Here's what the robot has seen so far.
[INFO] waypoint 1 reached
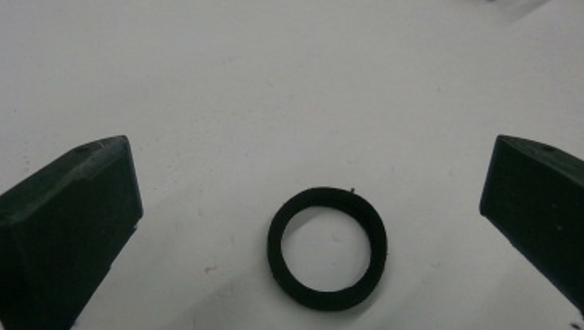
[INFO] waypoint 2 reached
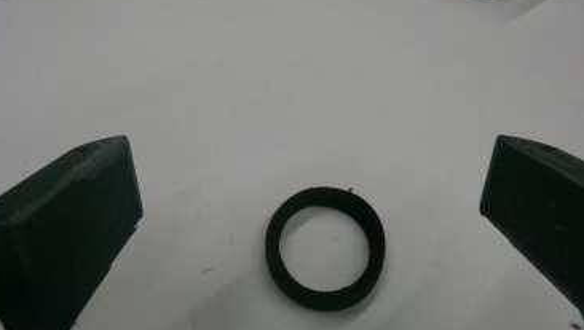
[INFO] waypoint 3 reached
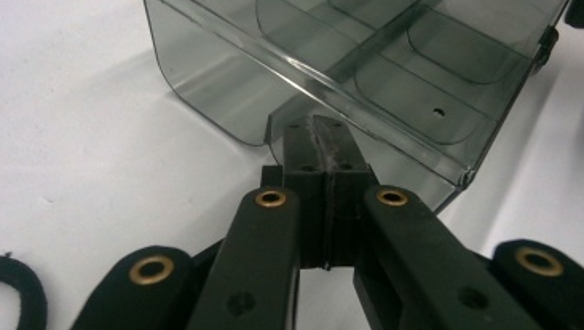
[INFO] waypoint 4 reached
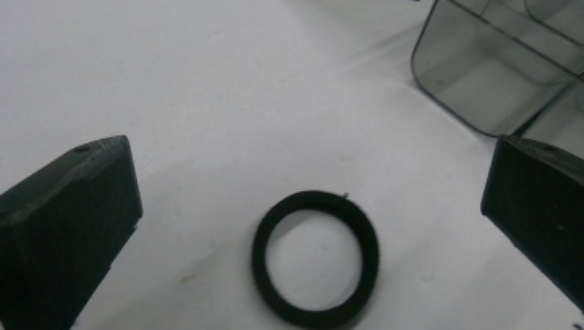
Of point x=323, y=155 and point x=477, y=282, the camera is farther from point x=323, y=155.
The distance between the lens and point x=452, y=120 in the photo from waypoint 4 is 6 inches.
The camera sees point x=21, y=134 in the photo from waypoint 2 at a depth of 6 inches.
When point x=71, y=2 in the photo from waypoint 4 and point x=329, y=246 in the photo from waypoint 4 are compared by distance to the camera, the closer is point x=329, y=246 in the photo from waypoint 4.
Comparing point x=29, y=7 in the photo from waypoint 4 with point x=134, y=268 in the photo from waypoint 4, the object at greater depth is point x=29, y=7 in the photo from waypoint 4.
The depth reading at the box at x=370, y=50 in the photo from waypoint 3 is 7 inches.
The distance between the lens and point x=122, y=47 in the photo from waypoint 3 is 6 inches.
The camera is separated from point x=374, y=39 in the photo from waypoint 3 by 8 inches.
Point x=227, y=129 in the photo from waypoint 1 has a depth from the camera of 7 inches.
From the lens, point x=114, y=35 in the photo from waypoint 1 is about 8 inches away.
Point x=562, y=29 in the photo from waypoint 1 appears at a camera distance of 10 inches.
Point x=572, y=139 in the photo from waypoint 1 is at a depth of 7 inches.
